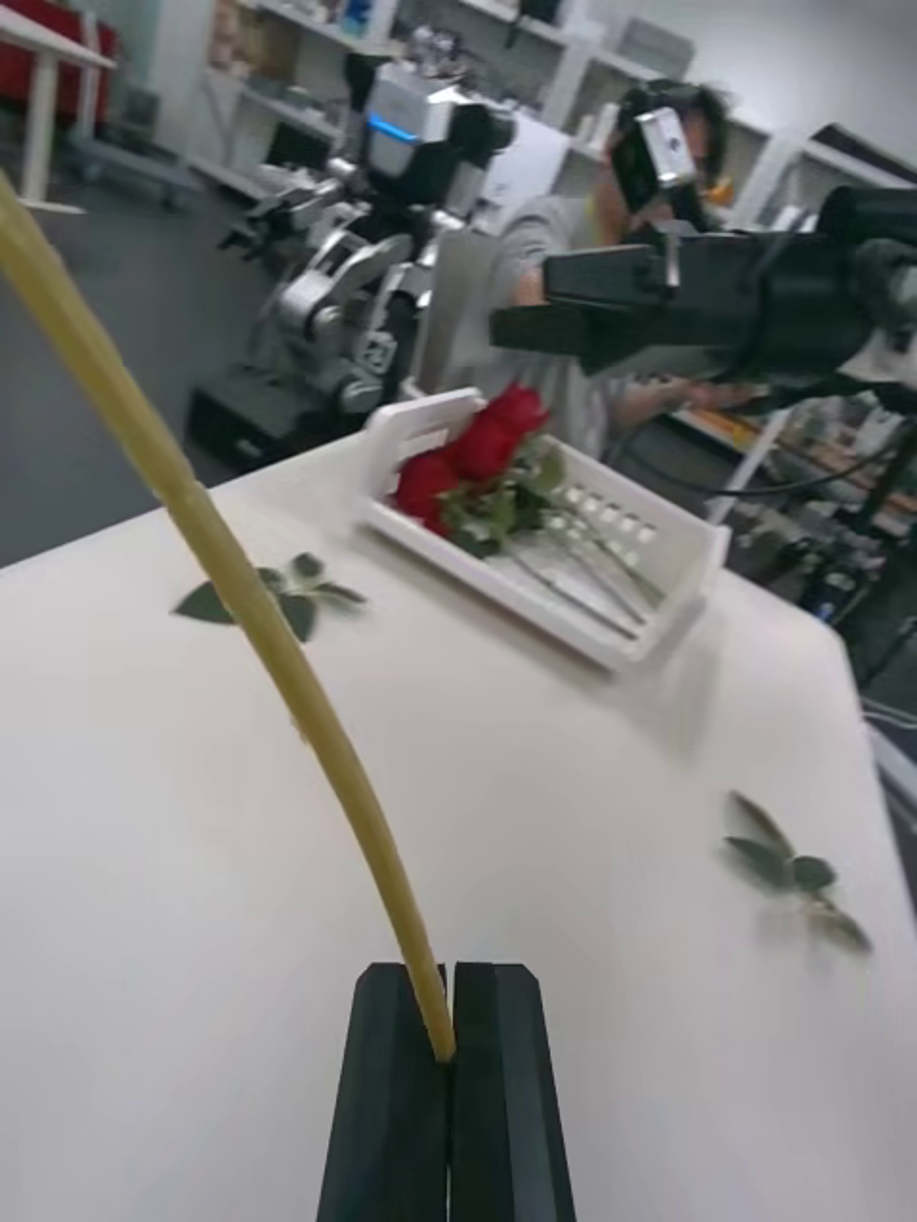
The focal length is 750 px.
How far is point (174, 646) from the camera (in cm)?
52.7
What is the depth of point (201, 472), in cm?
238.6
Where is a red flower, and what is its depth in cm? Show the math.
Location: (421, 485)
Edge pixels: (399, 482), (444, 493)
Apparent size = √((444 − 399)² + (493 − 482)²) = 46 px
Actual size ≈ 5.2 cm
Distance = focal length × actual size / apparent size = 750 × 5.2 / 46 = 84.8 cm
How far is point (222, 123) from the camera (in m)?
5.247
